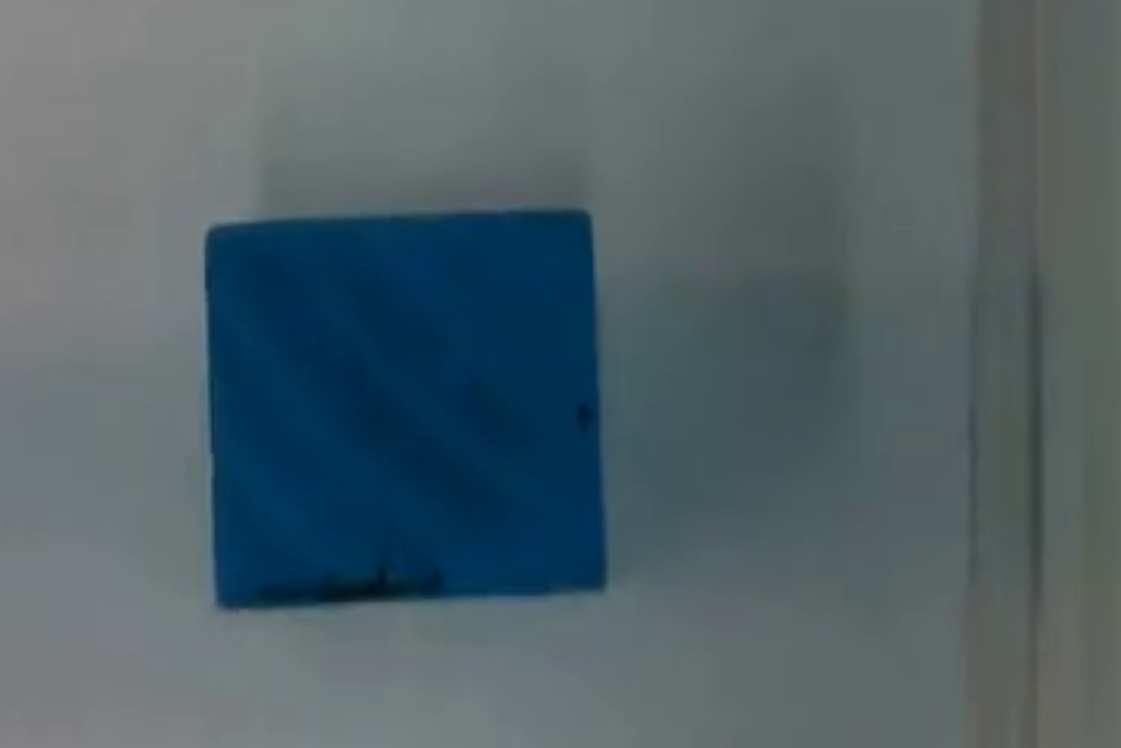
Q1. Judging by the image, how wide do you think the blue cube is? Tell me briefly.
A1. Probably around 1.9 in.

Q2. Need depth of the blue cube from the camera. Tell me briefly.
A2. It's roughly 9.3 in from the lens.

